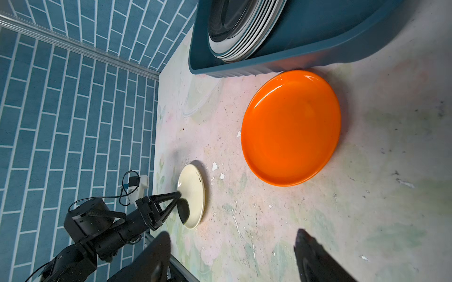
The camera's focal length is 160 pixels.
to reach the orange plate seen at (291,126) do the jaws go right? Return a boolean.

True

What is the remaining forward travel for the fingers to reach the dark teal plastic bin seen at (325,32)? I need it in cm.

Around 18.1 cm

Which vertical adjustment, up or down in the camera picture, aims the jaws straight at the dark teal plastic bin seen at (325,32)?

Up

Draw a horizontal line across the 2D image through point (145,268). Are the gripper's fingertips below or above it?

Above

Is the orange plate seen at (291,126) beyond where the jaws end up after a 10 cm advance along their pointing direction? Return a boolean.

True

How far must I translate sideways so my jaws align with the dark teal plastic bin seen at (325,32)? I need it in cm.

Right 12.6 cm

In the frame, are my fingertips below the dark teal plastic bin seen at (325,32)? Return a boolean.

True

